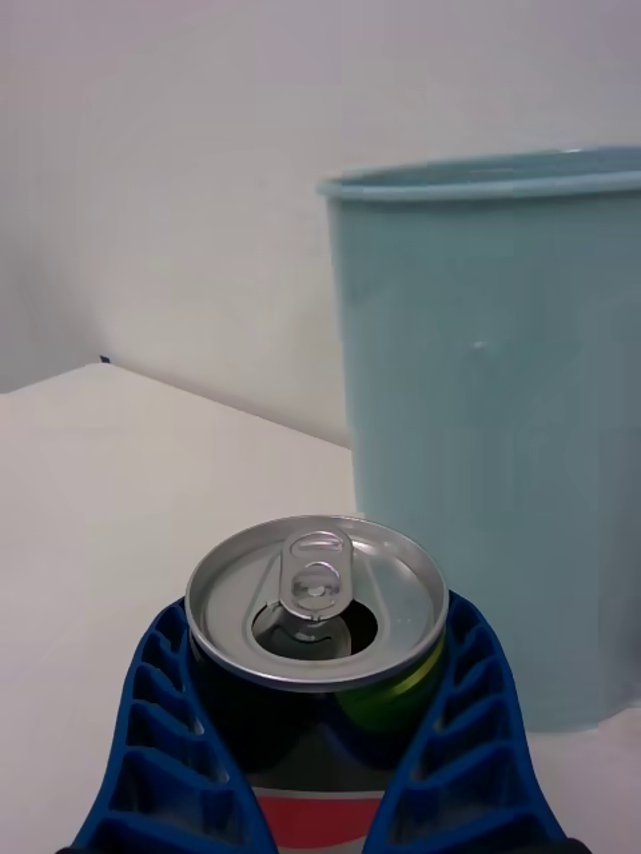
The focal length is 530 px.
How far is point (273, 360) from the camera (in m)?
0.48
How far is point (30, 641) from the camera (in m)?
0.30
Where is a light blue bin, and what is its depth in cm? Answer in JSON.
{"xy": [493, 354], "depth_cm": 15.1}
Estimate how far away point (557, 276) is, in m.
0.13
